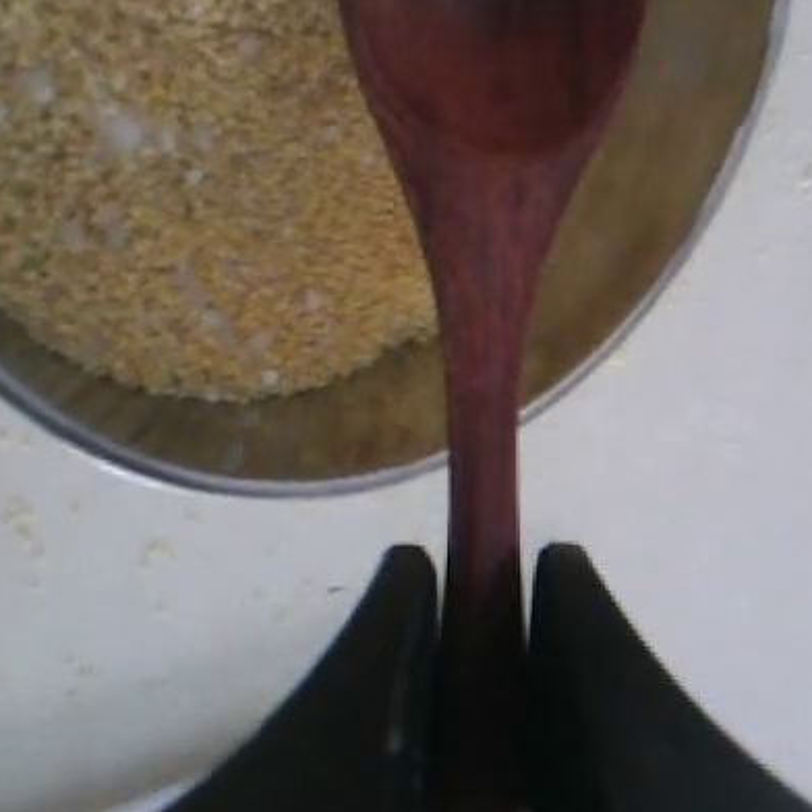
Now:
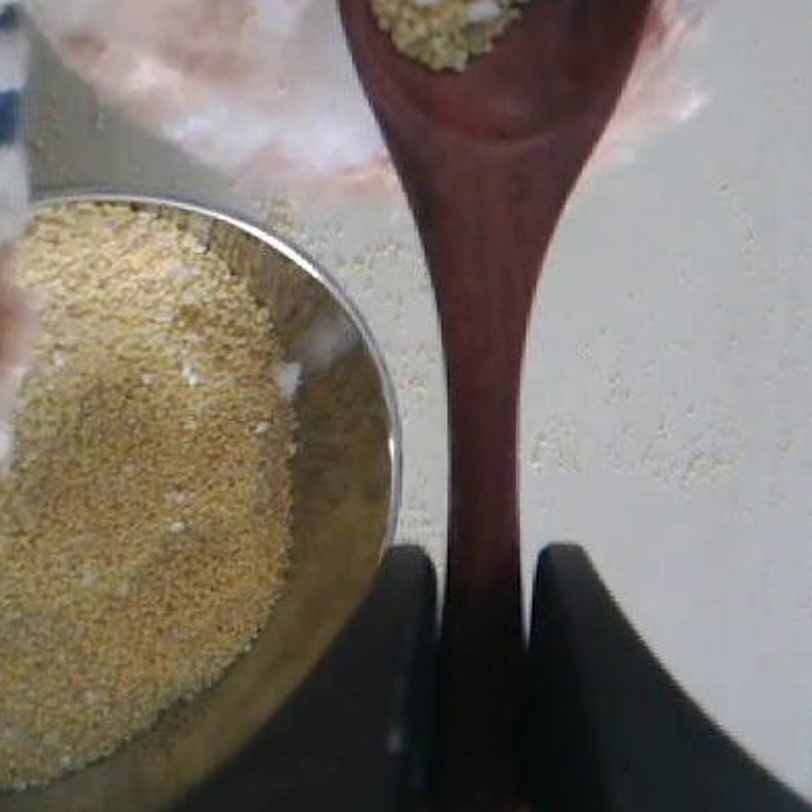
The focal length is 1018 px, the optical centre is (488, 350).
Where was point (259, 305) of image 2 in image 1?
out of view
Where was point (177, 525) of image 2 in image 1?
hidden
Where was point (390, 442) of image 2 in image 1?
[769, 25]
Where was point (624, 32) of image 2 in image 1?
moved
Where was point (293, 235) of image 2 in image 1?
out of view
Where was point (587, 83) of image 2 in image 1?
moved
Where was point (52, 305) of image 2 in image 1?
out of view
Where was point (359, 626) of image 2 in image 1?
on the gripper
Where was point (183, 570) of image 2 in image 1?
hidden
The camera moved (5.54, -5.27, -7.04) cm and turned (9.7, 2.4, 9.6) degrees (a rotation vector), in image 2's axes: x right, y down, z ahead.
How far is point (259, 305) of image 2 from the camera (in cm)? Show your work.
Same point in image 1: out of view, so can't triangulate
Estimated depth ≈ 24.7 cm
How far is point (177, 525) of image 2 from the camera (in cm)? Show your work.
Same point in image 1: hidden, so can't triangulate
Estimated depth ≈ 24.2 cm
